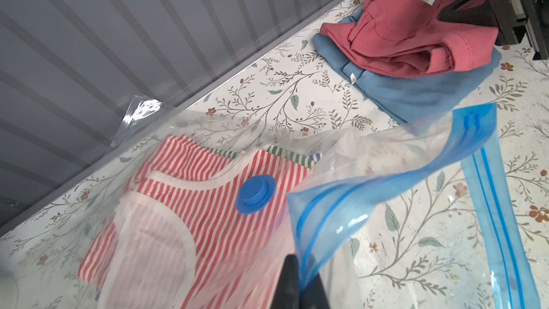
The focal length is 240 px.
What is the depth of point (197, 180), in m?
0.34
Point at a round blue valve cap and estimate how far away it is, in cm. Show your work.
Pixel: (255, 193)
Edge pixels: (243, 185), (268, 203)
Size in pixels = √((268 - 243)² + (203 - 185)²) = 31 px
True size ≈ 3.8 cm
Depth = focal length · true size / size in pixels = 240 · 3.8 / 31 = 29.4 cm
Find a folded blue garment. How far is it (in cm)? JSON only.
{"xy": [421, 92], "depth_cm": 35.0}
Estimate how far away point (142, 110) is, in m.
0.44
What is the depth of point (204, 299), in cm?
25.7
